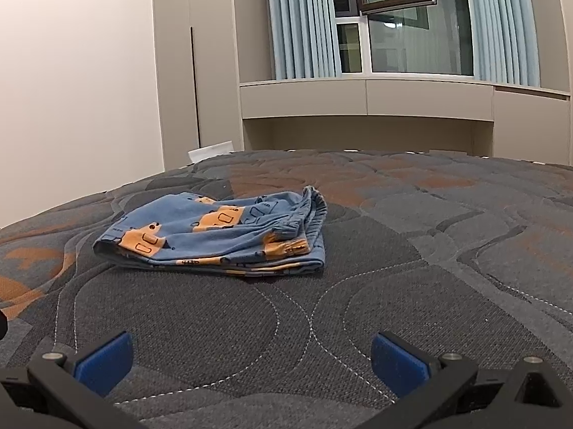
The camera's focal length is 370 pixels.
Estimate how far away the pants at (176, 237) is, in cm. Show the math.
Actual size ≈ 23.5 cm
Edges: (96, 241), (322, 230)
Apparent size = √((322 - 96)² + (241 - 230)²) = 226 px
Depth = focal length × actual size / apparent size = 370 × 23.5 / 226 = 38.5 cm
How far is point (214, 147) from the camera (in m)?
1.530
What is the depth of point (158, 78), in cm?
210.5
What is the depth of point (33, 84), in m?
1.361
